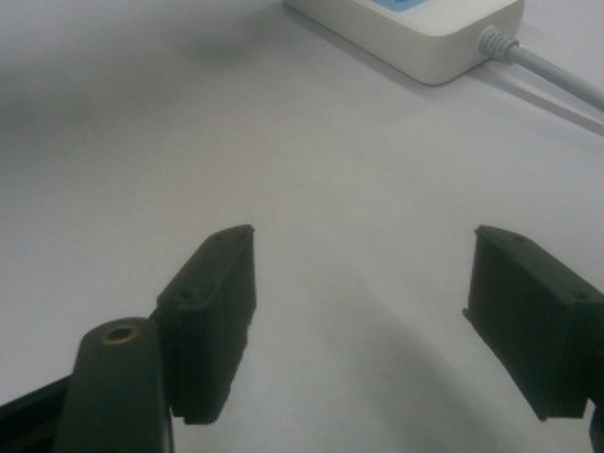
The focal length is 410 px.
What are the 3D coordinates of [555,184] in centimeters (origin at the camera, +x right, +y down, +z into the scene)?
(10.8, -1.8, 16.7)

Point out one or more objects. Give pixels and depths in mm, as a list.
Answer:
- strip (418, 29): 200 mm

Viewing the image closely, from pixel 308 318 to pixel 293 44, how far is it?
185mm

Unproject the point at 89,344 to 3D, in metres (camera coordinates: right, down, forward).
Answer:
(-0.033, 0.018, 0.066)

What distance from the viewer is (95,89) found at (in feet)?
0.864

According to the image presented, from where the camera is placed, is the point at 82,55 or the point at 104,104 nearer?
the point at 104,104

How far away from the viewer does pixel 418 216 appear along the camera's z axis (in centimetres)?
16.8

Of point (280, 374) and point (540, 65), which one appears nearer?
point (280, 374)

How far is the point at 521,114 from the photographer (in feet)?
0.636

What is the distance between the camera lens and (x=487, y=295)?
0.293ft

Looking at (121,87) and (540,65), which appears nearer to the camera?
(540,65)

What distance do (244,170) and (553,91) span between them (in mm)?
161

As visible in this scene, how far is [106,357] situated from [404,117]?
0.179 meters

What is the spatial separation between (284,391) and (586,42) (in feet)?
0.800

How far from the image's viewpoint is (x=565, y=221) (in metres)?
0.156

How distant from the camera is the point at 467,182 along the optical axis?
0.573 ft

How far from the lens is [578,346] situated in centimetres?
6.7

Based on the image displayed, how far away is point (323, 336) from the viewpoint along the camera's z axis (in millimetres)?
144
